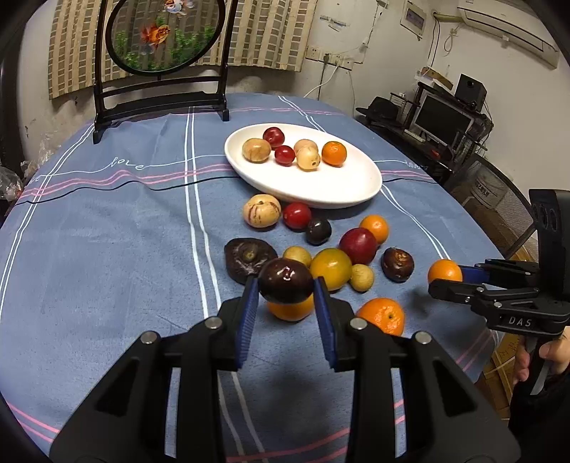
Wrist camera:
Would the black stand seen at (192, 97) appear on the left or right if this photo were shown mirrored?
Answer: right
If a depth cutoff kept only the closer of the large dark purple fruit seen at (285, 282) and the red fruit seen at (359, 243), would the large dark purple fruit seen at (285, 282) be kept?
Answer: yes
